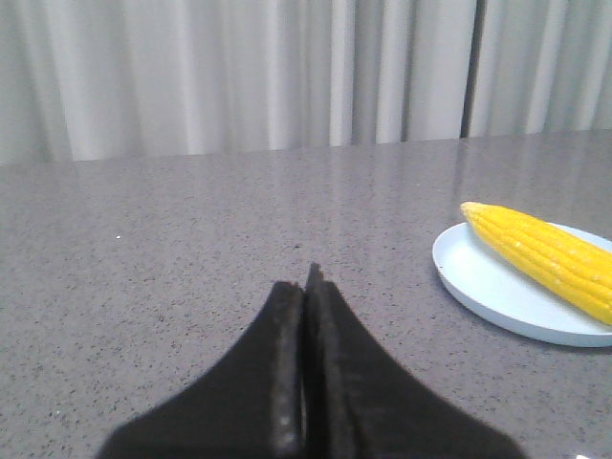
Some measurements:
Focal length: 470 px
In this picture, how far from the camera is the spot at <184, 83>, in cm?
roughly 72.0cm
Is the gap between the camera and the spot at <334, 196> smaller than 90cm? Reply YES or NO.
YES
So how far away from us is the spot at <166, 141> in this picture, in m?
roughly 0.764m
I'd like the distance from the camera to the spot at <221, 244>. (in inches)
roughly 19.1in
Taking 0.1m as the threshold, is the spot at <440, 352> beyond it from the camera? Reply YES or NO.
YES
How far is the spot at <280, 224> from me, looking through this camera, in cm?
roughly 52.8cm
